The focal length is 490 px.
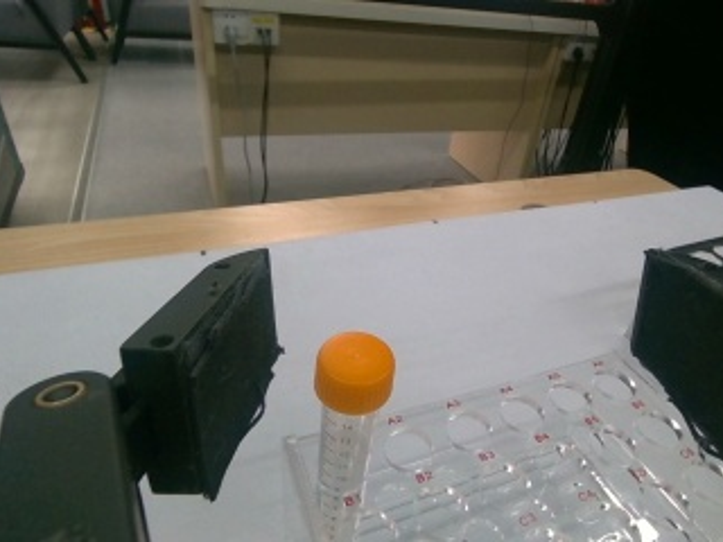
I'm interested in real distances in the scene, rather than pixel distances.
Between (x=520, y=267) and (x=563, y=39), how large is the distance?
1.538 meters

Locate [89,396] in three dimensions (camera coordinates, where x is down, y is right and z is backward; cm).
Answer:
(1.6, -3.5, -6.5)

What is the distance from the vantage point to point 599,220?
47.8 centimetres

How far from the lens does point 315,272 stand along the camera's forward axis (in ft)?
1.211

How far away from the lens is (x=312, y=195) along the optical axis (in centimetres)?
196.1

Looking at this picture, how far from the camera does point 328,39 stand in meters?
1.428

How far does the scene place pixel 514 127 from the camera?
1.750 metres

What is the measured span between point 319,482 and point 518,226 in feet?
1.167

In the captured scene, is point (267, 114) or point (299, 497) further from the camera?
point (267, 114)

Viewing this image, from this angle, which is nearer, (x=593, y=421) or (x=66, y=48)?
(x=593, y=421)

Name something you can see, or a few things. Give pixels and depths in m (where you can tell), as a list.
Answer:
- clear plastic rack (556, 450)
- single orange-capped tube (349, 434): 0.135 m

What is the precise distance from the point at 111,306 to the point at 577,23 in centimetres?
170.0

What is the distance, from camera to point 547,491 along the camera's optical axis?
0.517 ft

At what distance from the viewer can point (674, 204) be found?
52.4 cm

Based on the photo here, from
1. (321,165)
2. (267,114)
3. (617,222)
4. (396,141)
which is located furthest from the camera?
(396,141)

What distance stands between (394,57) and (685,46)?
797 millimetres

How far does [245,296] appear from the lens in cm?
8.9

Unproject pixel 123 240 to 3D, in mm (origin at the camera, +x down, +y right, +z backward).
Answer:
(-25, -193, -417)
